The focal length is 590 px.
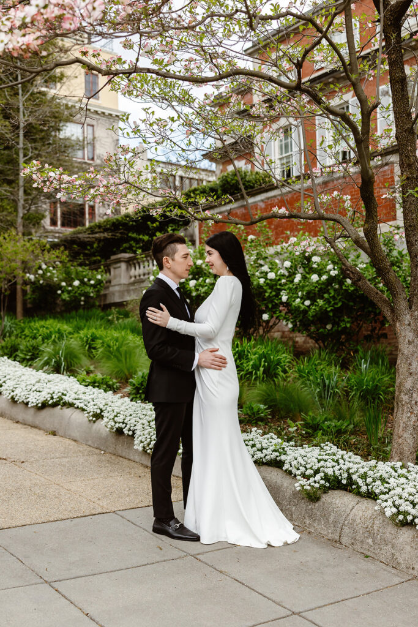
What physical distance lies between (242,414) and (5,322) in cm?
958

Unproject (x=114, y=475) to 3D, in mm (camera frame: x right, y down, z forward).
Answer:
(-926, 1580, 5801)

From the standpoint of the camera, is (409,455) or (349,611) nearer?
(349,611)

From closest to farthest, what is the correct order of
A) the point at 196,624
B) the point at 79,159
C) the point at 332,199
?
1. the point at 196,624
2. the point at 332,199
3. the point at 79,159

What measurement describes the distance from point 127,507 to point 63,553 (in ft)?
3.56

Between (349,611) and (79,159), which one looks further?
(79,159)

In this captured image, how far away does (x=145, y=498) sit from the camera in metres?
5.10

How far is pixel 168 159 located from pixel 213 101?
87 cm

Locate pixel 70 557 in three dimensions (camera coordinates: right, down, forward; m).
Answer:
(-0.88, 1.55, 3.77)

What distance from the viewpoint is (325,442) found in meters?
5.44

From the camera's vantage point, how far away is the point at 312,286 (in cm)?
888

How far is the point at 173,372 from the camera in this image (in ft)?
14.0

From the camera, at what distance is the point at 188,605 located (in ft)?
10.3

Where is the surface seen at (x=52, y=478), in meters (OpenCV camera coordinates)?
(-1.48, 1.57, 5.65)

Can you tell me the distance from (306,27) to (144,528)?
441cm

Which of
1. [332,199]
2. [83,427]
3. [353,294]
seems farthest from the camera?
[332,199]

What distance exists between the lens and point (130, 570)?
11.8ft

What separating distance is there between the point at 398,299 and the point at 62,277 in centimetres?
1360

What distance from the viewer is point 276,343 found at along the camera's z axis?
29.7 feet

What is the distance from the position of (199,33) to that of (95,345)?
6871mm

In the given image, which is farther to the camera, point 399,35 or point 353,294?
point 353,294

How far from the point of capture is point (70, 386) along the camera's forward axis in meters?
8.32

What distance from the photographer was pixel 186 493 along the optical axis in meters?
4.52
